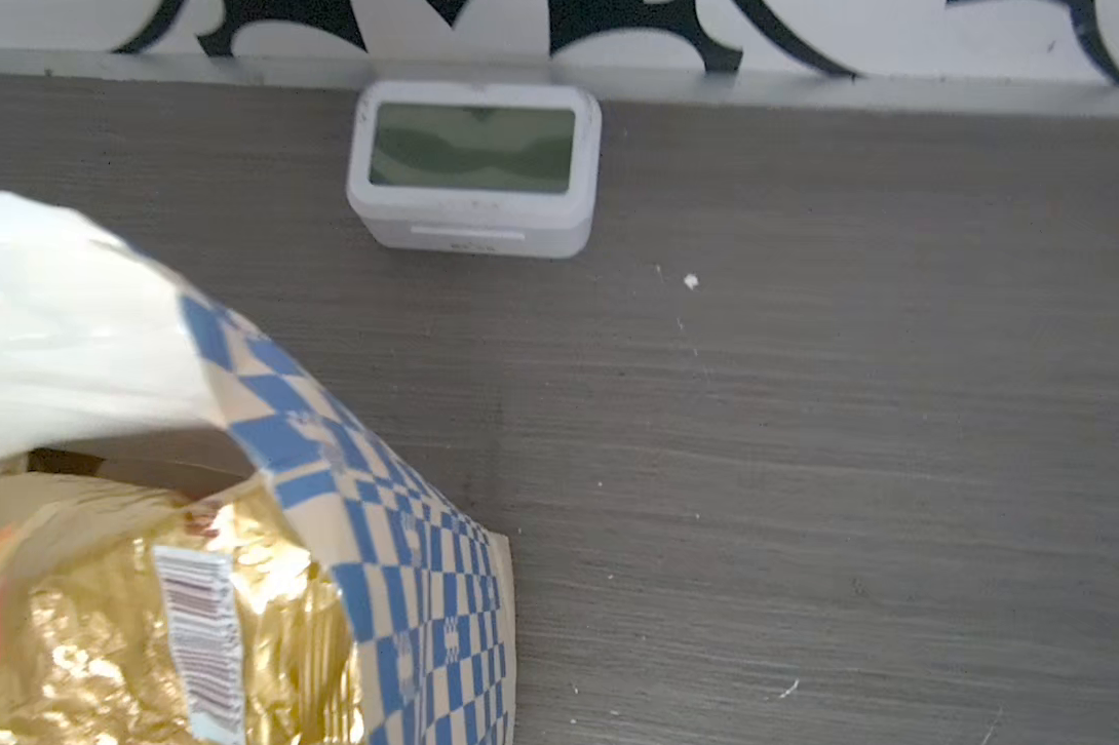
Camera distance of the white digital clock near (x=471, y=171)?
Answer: 36.9 cm
